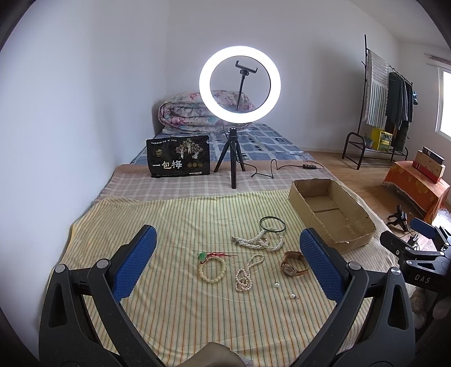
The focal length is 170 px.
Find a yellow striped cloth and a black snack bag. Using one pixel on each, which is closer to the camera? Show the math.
Yellow striped cloth: pixel (175, 214), depth ≈ 44.7 cm
Black snack bag: pixel (178, 159), depth ≈ 62.1 cm
Depths: 44.7 < 62.1
Closer: yellow striped cloth
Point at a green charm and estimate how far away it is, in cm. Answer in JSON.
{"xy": [202, 257], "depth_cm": 33.3}
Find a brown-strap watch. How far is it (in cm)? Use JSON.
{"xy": [293, 264], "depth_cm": 31.9}
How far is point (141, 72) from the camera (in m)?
0.830
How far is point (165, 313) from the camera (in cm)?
21.7
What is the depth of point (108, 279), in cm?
5.5
